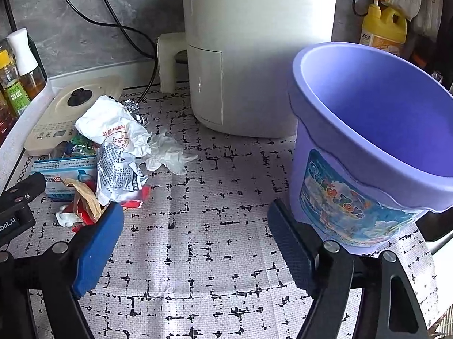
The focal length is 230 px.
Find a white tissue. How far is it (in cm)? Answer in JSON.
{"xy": [166, 151], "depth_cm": 29.3}
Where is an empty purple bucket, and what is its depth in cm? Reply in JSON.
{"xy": [377, 129], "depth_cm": 21.1}
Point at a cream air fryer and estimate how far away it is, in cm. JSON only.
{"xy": [253, 45], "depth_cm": 22.8}
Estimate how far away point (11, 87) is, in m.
0.349
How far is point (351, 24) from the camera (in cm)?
39.2
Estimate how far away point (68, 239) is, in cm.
22.7
